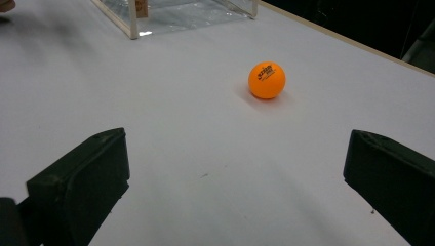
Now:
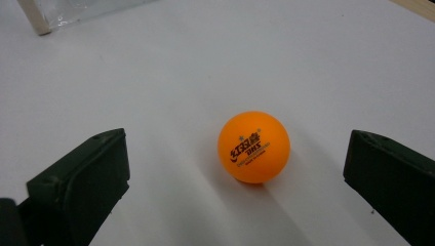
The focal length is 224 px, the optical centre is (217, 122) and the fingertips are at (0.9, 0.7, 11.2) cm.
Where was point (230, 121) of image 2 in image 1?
[254, 67]
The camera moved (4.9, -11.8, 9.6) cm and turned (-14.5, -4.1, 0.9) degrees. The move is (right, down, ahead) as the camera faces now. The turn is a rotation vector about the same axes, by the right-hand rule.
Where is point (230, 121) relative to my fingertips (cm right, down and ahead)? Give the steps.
In image 1: (254, 67)
Lens distortion: small
Corrected for the turn = (254, 67) rotated by (14.5, 4.1, -0.9) degrees = (274, -1)
Disparity in y = -1 - 121 = -122 px
Pixels from centre = -1 - 122 = -123 px
Depth = (focal length · move down - pixels from centre · move ahead) / disparity = (224 · (-11.8) - (-123) · 9.6) / (-122) = (-2643.2 - (-1180.8)) / (-122) = -1462.4 / (-122) = 12.0 cm
Right of the camera = (x - centre x) · depth / focal length = (230 - 217) · 12.0 / 224 = 0.7 cm
Down from the camera = (y - centre y) · depth / focal length = (121 - 122) · 12.0 / 224 = -0.1 cm
From the fingertips = (right, down, depth) - fingertips = (0.7, -0.1, 12.0) - (0.9, 0.7, 11.2) = (-0.2, -0.8, 0.8) cm
If I closed now, would that point be between the fingertips? maybe
